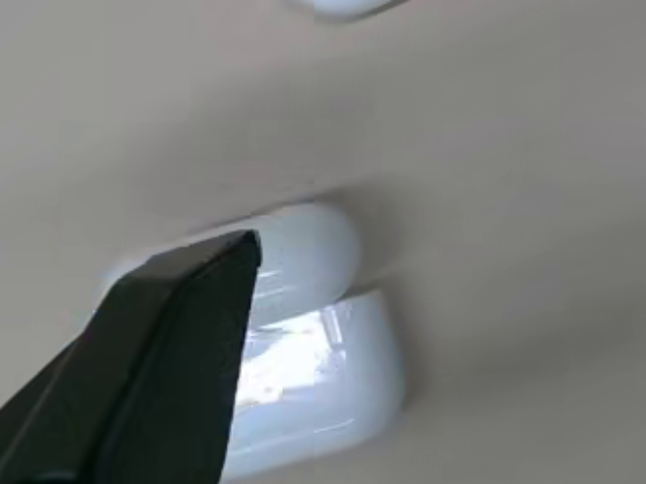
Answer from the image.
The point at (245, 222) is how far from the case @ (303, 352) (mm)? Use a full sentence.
Going straight from the case @ (303, 352) to the point at (245, 222) covers 31 millimetres.
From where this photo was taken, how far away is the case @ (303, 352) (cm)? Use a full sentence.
The case @ (303, 352) is at a depth of 15.8 centimetres.
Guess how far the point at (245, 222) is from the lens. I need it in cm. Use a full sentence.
The point at (245, 222) lies at roughly 16.8 centimetres from the camera.
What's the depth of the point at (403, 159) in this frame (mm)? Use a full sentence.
The z-distance from the camera to the point at (403, 159) is 166 millimetres.
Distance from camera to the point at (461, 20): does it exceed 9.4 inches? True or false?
False.
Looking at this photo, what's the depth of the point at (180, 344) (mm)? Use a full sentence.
Relative to the camera, the point at (180, 344) sits at a depth of 77 millimetres.
